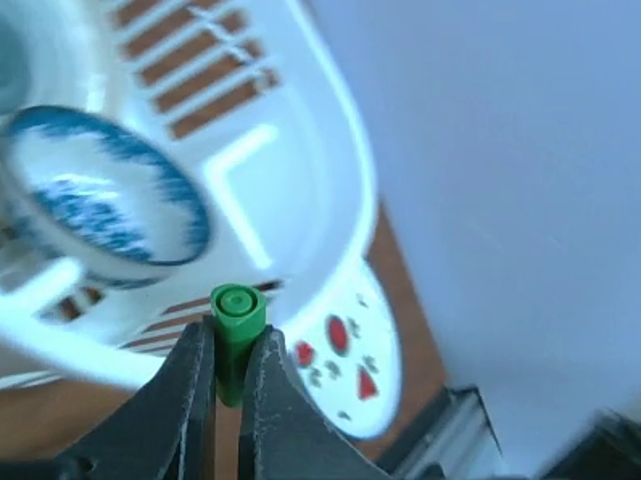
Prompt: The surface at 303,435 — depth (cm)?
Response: 8.5 cm, roughly.

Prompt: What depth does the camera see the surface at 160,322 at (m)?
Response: That's 0.384 m.

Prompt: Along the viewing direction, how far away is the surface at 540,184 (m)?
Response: Somewhere near 0.804 m.

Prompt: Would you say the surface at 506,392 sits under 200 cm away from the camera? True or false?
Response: True

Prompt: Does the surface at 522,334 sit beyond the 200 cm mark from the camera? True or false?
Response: False

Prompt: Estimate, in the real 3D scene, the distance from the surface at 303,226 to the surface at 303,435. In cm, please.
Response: I get 32.5 cm.

